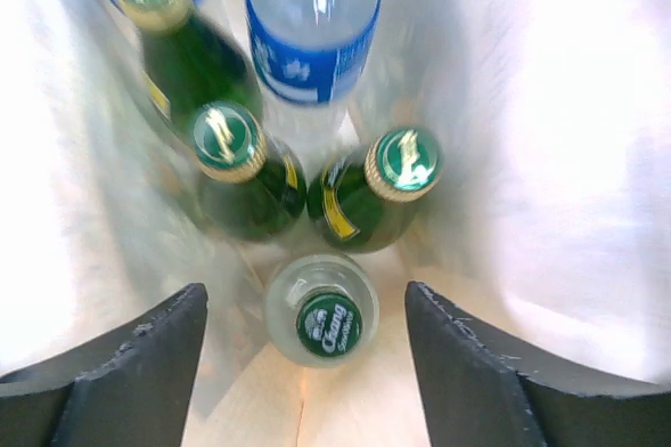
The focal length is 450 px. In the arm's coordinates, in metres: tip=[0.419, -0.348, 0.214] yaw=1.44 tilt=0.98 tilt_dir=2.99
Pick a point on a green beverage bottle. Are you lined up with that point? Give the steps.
Green beverage bottle: at (196, 67)
Where the gripper would land if lowered straight down: (302, 289)
Gap right in the picture ≈ -0.050 m
Gap up in the picture ≈ 0.105 m
Picture right, in the arm's axes = (cos(yaw), sin(yaw)) = (cos(1.44), sin(1.44)) = (0.130, 0.991)
Picture up, in the arm's axes = (-sin(yaw), cos(yaw)) = (-0.991, 0.130)
Move = gap right × picture right + gap up × picture up = -0.050 × (0.130, 0.991) + 0.105 × (-0.991, 0.130) = (-0.111, -0.036) m
Goal = tip + move = (0.419, -0.348) + (-0.111, -0.036) = (0.308, -0.384) m
Distance to move = √((-0.111)² + (-0.036)²) = 0.117 m
Lined up (within 0.02 m)? 0.117 ≥ 0.02, so no
